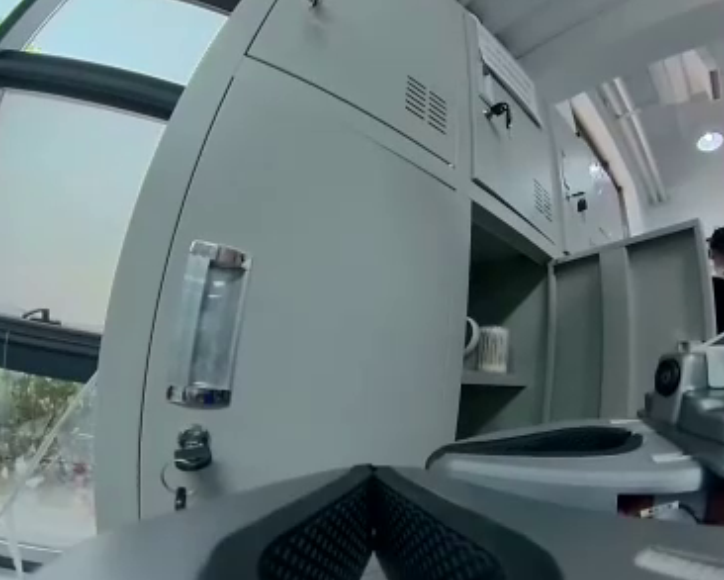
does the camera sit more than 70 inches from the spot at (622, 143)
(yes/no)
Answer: yes
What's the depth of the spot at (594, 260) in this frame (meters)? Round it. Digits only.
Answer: 0.41
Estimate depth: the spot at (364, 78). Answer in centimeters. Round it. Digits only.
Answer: 30
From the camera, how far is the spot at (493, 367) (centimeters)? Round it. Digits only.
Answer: 46
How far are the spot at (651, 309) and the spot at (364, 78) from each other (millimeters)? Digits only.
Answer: 471
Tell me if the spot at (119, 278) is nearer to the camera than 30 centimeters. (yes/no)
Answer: yes
